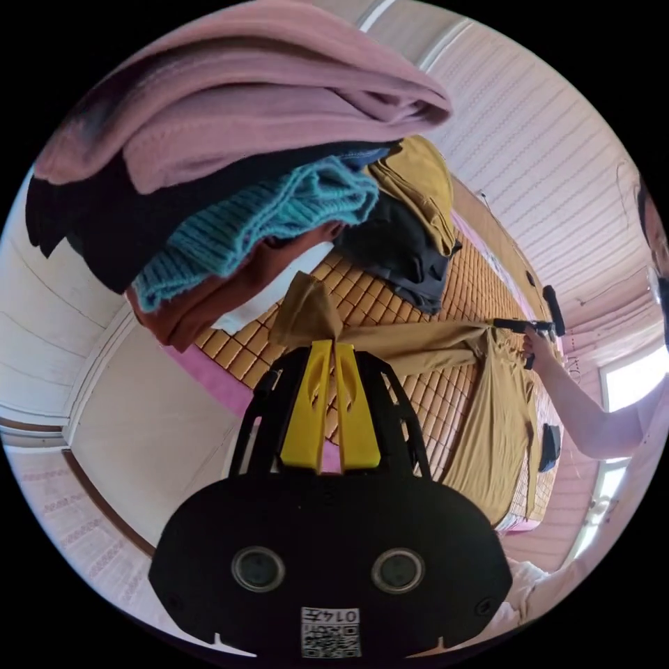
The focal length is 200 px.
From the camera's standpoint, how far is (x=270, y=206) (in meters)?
0.11

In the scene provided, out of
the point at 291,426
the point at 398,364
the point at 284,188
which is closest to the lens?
the point at 291,426

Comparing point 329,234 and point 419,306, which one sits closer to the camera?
point 329,234

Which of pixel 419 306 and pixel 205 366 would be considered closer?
pixel 205 366

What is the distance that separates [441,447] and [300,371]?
346 millimetres

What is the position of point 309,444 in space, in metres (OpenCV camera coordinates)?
(-0.010, 0.037, 0.064)

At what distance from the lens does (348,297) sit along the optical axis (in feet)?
1.07

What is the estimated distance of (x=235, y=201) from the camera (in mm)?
101

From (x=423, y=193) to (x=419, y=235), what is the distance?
0.06 meters

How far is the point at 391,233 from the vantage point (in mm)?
239

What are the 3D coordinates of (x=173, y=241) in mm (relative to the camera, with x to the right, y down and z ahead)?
(-115, -70, 97)

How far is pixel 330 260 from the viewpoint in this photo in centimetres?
33.7

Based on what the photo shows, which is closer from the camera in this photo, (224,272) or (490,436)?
(224,272)

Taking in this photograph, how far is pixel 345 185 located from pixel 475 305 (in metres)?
0.49

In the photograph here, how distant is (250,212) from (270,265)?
0.05 meters

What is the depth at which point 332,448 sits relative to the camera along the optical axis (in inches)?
9.88

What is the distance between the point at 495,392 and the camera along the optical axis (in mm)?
393

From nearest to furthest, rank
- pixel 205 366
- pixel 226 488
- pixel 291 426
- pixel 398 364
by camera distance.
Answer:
pixel 226 488, pixel 291 426, pixel 205 366, pixel 398 364

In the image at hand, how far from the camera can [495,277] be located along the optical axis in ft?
1.97

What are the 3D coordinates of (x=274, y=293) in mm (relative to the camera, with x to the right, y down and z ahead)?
(-81, -61, 240)

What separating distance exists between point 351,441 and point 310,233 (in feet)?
0.59

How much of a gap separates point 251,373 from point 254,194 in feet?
0.67

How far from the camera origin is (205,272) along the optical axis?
0.12m
